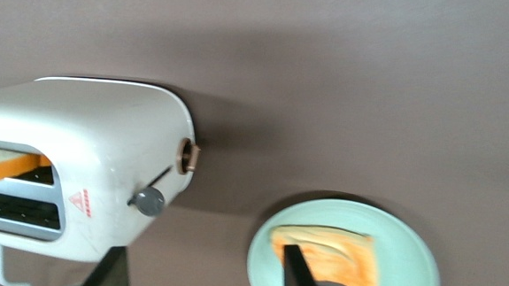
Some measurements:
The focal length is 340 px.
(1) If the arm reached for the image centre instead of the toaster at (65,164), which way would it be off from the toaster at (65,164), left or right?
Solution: right
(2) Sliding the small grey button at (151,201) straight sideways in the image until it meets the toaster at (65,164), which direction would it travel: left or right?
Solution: left
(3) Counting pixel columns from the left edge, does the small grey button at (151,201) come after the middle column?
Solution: no
